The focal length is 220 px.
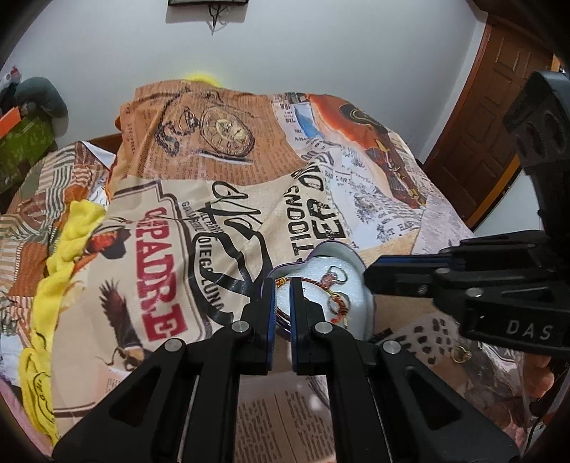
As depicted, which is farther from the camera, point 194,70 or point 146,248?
point 194,70

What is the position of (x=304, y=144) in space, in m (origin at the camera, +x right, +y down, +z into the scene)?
(0.045, -0.203, 0.495)

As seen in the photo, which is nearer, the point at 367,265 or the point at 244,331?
the point at 244,331

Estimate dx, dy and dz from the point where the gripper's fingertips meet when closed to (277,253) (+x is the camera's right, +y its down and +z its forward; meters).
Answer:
(-0.008, -0.010, 0.091)

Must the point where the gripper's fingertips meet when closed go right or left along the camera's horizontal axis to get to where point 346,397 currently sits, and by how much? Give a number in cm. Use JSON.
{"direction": "right", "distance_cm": 1.7}

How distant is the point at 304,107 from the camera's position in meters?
0.595

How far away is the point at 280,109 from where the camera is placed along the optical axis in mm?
583

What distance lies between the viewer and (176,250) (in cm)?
18.6

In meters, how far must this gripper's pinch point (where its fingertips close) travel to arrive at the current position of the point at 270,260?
0.088

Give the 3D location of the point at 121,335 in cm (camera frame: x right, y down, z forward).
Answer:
(-13.3, 8.6, 12.4)

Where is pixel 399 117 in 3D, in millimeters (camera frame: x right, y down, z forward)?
(941, -925, 1461)

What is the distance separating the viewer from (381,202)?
0.311m

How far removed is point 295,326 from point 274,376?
10.3cm

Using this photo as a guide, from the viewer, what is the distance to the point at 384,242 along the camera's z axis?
0.248 m

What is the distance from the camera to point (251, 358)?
6.7 cm

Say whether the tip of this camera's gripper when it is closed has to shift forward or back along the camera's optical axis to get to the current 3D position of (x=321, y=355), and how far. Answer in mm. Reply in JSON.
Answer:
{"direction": "back", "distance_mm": 63}

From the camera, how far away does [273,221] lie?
234 mm

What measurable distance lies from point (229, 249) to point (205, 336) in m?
0.086

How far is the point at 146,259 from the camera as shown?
168 millimetres

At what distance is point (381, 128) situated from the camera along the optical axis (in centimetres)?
56.2

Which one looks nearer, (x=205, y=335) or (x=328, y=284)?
(x=205, y=335)

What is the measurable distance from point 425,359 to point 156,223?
0.299m

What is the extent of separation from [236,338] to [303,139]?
0.526 m

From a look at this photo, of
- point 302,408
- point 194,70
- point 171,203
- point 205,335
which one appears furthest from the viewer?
point 194,70

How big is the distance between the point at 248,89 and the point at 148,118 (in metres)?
0.961

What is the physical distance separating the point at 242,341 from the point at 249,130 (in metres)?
0.472

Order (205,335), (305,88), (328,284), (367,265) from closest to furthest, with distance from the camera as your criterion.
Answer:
(205,335)
(328,284)
(367,265)
(305,88)
